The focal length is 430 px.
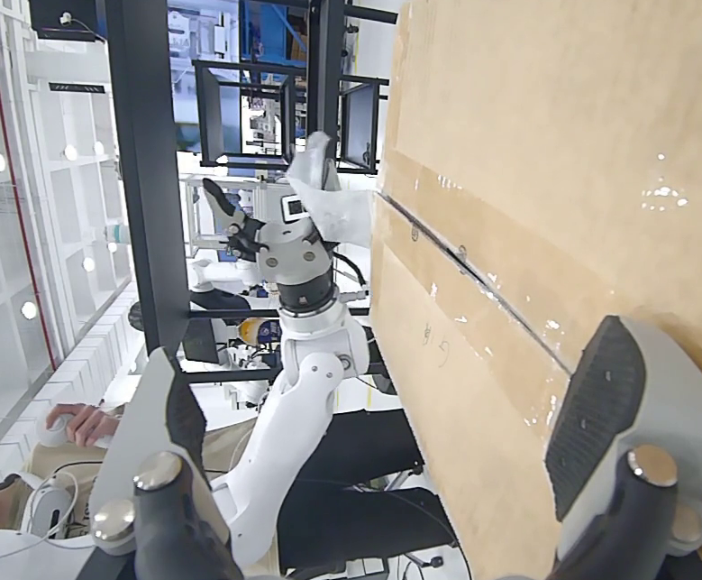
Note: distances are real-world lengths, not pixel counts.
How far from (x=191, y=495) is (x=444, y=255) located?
0.529ft

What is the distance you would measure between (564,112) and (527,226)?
0.039 m

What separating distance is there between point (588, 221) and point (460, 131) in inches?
3.75

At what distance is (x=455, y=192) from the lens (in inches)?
7.87

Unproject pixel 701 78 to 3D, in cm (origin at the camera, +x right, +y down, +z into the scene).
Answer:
(7.2, -4.4, 8.0)

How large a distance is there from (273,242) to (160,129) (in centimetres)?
60.3

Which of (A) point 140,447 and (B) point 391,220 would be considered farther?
(B) point 391,220

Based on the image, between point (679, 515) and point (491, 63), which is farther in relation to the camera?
point (491, 63)

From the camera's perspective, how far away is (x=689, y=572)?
0.216ft

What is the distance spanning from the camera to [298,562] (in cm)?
85.0

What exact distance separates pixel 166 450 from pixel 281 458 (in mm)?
465

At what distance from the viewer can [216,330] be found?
1.687m

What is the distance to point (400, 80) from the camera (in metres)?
0.276

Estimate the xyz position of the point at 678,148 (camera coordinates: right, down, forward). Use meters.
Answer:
(0.072, -0.031, 0.087)

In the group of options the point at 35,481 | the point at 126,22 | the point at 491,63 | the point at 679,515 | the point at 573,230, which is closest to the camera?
the point at 679,515

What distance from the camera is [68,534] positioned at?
91.4 cm

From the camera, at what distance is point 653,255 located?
93mm

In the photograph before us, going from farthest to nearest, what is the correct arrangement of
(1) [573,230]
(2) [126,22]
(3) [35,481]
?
(3) [35,481] → (2) [126,22] → (1) [573,230]

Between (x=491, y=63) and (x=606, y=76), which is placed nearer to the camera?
(x=606, y=76)

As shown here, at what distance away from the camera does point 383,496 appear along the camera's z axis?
92.1cm

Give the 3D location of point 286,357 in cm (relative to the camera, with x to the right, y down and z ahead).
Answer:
(-7.9, 9.0, 53.3)

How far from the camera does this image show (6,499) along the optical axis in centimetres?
96.3
